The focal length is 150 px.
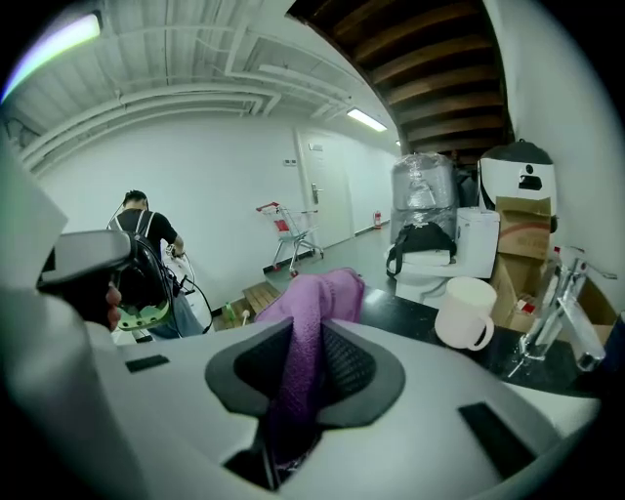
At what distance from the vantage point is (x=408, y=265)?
755 mm

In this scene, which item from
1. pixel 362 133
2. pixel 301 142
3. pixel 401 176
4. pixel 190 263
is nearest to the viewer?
pixel 401 176

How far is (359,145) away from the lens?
9.561 feet

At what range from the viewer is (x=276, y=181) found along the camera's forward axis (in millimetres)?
1953

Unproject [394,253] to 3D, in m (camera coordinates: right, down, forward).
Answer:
(0.512, 0.044, 0.829)

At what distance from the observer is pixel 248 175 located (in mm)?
1713

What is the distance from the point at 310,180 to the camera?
2.273m

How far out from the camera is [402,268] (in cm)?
77.7

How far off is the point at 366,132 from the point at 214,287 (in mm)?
4484

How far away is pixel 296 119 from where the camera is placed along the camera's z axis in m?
1.963

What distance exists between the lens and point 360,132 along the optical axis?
9.532 feet

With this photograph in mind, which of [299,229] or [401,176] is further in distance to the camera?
[299,229]

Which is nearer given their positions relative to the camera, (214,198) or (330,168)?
(214,198)

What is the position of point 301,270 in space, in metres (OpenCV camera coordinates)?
(-0.114, 0.318, 1.957)

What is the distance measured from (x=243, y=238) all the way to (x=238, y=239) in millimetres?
63

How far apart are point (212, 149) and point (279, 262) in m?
1.722

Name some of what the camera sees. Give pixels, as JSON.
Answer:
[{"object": "towel", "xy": [317, 292]}]

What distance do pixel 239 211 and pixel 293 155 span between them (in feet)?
3.865
